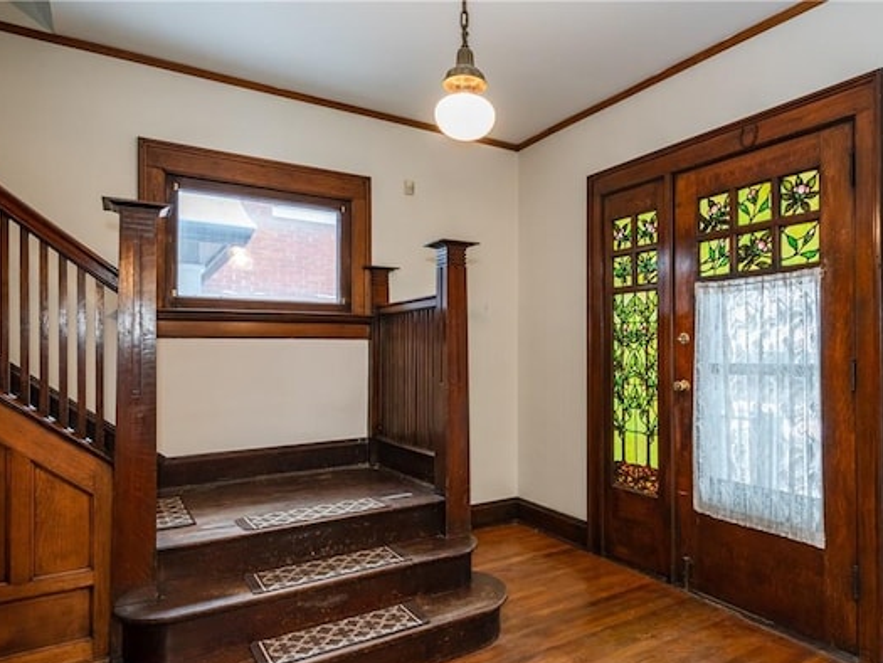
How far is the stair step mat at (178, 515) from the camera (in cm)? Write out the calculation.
Endpoints: (156, 520), (195, 520)
True size ≈ 18.5 cm
Apparent size = 195 − 156 = 39 px
Focal length ≈ 570 px
Distance from the camera = focal length × true size ÷ apparent size = 570 × 18.5 ÷ 39 = 270.4 cm
